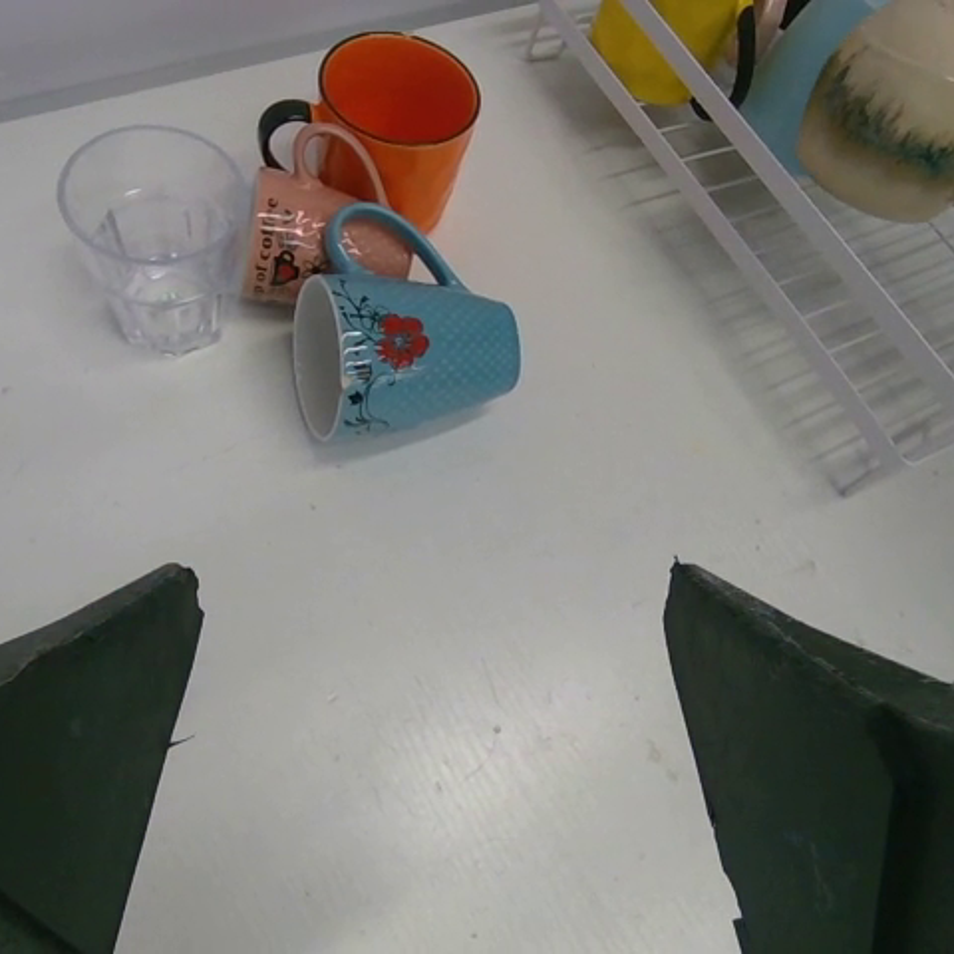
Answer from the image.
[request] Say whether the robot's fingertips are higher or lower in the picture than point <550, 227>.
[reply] Lower.
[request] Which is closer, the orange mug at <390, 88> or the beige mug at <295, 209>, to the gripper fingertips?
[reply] beige mug
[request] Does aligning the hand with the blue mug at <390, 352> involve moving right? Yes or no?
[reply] No.
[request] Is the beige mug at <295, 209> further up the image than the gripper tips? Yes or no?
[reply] Yes.
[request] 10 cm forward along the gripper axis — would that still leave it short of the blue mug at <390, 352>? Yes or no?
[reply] Yes.
